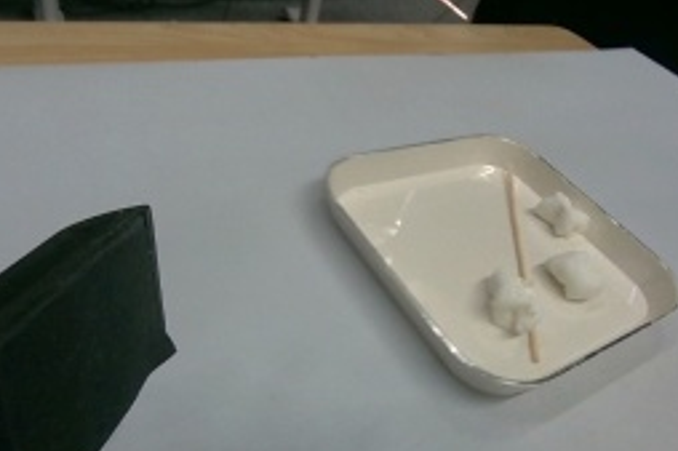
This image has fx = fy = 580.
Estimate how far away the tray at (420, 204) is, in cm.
31.5
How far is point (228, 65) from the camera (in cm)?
38.7
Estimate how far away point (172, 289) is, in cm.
23.7
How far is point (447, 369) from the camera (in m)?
0.24
